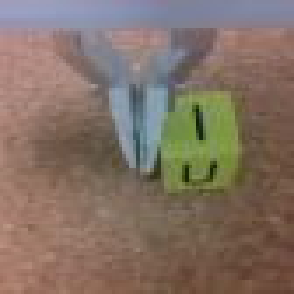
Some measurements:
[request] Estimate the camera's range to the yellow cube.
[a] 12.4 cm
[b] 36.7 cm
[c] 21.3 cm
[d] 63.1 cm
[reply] [c] 21.3 cm
